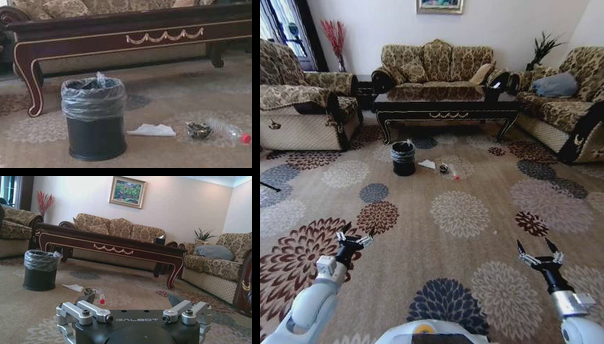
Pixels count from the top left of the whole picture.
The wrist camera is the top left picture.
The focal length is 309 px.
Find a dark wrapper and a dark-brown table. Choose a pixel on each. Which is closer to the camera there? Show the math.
Dark wrapper: at (199, 130), depth ≈ 118.0 cm
Dark-brown table: at (156, 32), depth ≈ 169.9 cm
Depths: 118.0 < 169.9
Answer: dark wrapper
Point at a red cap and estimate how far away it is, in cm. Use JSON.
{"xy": [246, 138], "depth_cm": 108.8}
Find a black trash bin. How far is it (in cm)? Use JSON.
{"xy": [94, 118], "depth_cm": 106.5}
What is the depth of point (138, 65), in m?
2.956
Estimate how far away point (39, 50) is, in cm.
161.5
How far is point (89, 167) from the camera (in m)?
1.063
